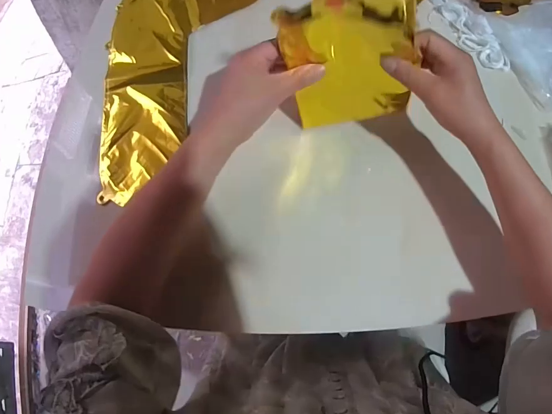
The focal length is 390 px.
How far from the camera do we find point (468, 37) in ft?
1.63

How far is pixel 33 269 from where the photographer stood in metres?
0.44

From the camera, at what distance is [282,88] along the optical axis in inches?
14.16

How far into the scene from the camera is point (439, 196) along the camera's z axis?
0.93m

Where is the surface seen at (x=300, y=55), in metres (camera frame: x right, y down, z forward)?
(0.021, -0.145, 0.351)

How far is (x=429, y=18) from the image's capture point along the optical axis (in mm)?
522

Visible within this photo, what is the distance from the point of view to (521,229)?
0.30 m

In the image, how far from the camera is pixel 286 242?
41.7 cm

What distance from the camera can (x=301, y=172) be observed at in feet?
1.45

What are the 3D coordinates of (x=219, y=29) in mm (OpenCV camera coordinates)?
(-91, -254, 515)

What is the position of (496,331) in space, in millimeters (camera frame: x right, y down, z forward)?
(600, 376, 921)

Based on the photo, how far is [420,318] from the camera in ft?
1.29
